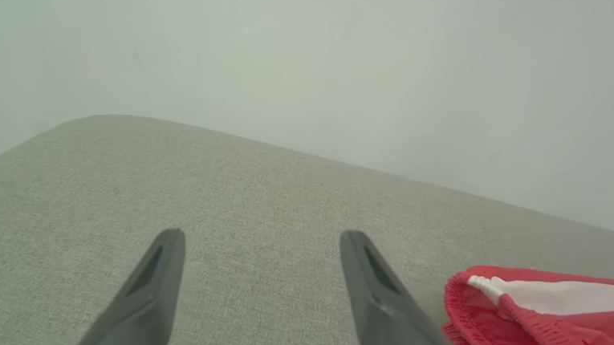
**In three-dimensional space, how far apart are pixel (x=250, y=286) and pixel (x=396, y=182)? In metres, please.**
0.241

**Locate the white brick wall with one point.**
No white brick wall in this image.

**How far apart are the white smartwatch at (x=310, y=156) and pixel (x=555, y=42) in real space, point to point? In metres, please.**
Not in view.

**How far into the scene is pixel (x=331, y=273), counting from the camera? In metres, please.**
0.269

**Guess how far the pale wall at (x=296, y=30) is from the lens. In metres, please.**
0.600

